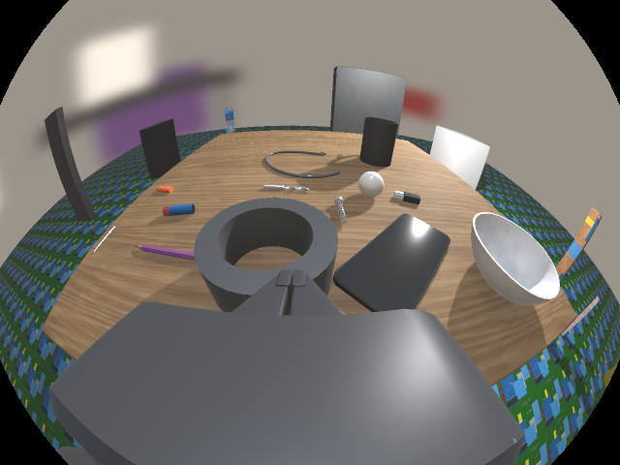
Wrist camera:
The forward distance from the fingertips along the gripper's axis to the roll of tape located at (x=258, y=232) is 3.6 in.
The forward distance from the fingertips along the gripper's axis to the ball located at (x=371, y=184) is 7.4 in.
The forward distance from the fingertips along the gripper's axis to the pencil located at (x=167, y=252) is 3.0 in.
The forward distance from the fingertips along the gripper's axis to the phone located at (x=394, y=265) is 2.8 in.
